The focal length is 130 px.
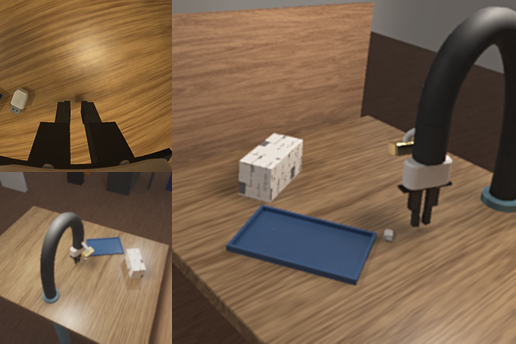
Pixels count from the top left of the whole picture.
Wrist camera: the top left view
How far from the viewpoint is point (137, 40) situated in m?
0.143

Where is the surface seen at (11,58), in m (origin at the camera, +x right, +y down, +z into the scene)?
(-0.082, -0.031, 0.121)

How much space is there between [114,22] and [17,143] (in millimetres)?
216

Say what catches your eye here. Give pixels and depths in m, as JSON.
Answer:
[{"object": "plug", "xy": [19, 100], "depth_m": 0.130}]

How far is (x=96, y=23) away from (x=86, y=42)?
24mm

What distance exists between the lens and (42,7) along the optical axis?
0.361 ft

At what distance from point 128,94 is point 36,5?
15.6 centimetres

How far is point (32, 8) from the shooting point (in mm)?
108

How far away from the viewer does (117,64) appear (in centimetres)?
14.8

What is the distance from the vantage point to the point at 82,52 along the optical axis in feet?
0.444

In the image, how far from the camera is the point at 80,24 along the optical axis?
0.124 meters

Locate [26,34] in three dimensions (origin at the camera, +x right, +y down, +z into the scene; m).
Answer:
(-0.063, -0.055, 0.116)

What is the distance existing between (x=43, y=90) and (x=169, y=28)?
19.7 centimetres

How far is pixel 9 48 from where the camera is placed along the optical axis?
117 mm

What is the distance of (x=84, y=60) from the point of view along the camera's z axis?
13.8cm
